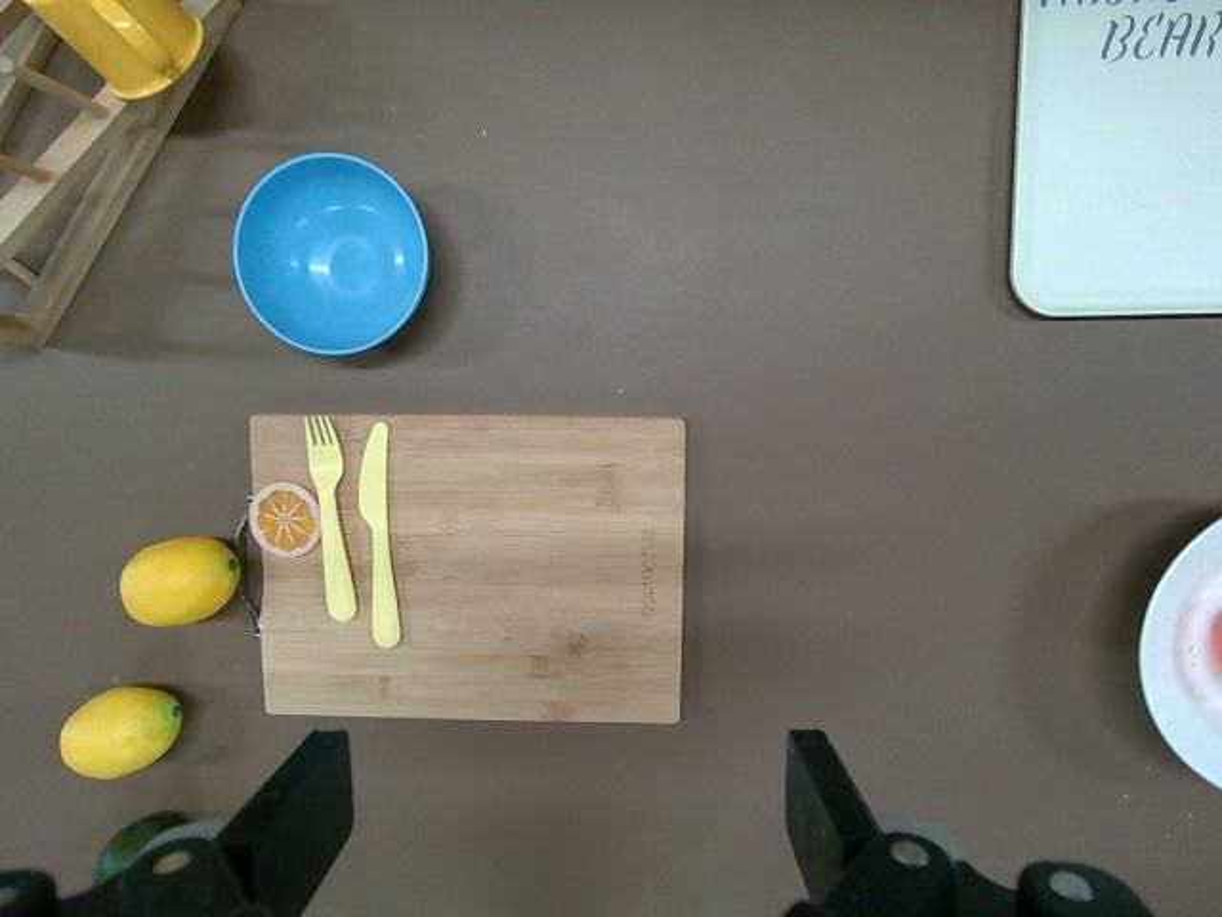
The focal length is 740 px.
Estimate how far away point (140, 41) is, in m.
0.452
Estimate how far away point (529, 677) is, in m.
0.576
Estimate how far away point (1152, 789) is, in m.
0.587
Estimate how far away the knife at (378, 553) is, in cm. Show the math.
True span ≈ 16.7 cm
Endpoints: (370, 431), (385, 646)
Apparent span = sqrt((385 - 370)^2 + (646 - 431)^2) = 216 px
Depth = focal length * true span / apparent span = 740 * 16.7 / 216 = 57.2 cm
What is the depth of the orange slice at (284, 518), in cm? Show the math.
True span ≈ 5.8 cm
Endpoints: (284, 482), (284, 556)
Apparent span = 556 - 482 = 74 px
Depth = focal length * true span / apparent span = 740 * 5.8 / 74 = 58.0 cm
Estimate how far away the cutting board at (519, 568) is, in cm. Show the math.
True span ≈ 32.3 cm
Endpoints: (264, 564), (682, 571)
Apparent span = sqrt((682 - 264)^2 + (571 - 564)^2) = 418 px
Depth = focal length * true span / apparent span = 740 * 32.3 / 418 = 57.2 cm
